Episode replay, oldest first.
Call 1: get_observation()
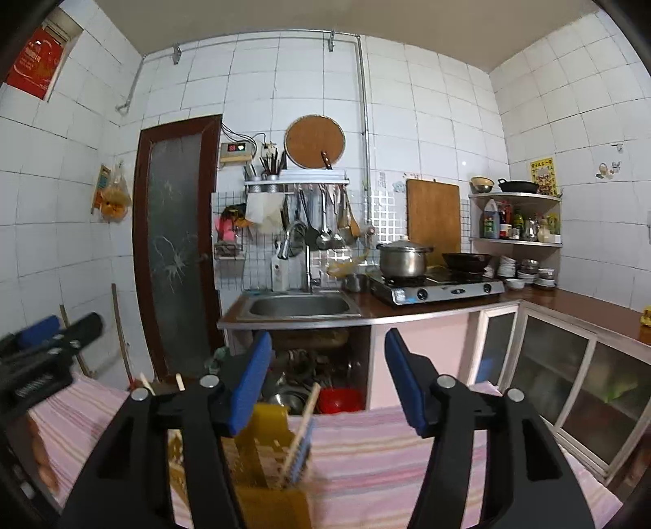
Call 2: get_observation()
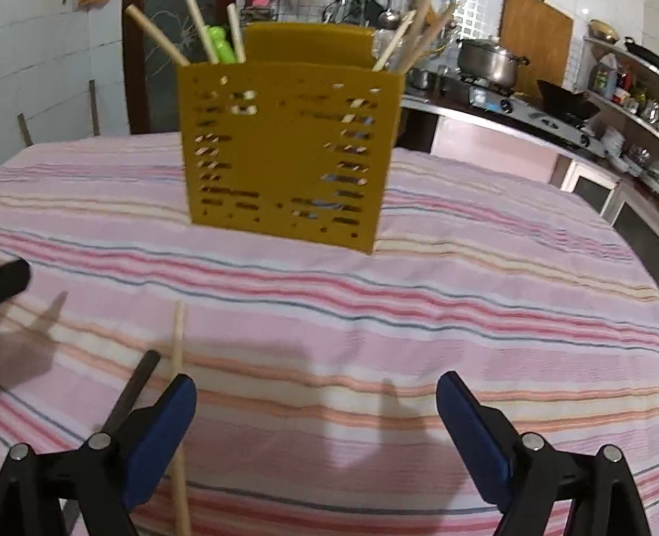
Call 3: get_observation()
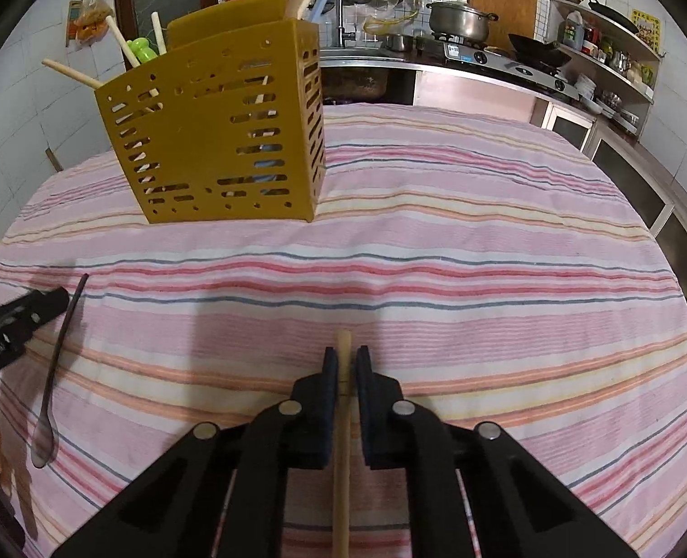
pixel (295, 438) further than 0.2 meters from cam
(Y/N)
N
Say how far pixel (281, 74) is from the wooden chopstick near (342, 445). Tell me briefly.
Straight-line distance, pixel (281, 74) to the wooden chopstick near (342, 445): 0.18 meters.
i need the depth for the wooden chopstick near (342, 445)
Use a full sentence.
In camera coordinates, the wooden chopstick near (342, 445) has a depth of 0.10 meters.
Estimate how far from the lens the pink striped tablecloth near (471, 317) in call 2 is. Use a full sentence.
From where the picture was taken, the pink striped tablecloth near (471, 317) in call 2 is about 0.19 meters away.
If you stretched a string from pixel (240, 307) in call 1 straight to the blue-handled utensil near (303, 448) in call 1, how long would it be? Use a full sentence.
The blue-handled utensil near (303, 448) in call 1 lies at a distance from pixel (240, 307) in call 1 of about 0.99 meters.
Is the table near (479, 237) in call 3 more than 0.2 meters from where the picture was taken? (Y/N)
N
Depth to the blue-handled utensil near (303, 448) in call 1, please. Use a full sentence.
Along the camera's viewing axis, the blue-handled utensil near (303, 448) in call 1 is 0.21 meters out.
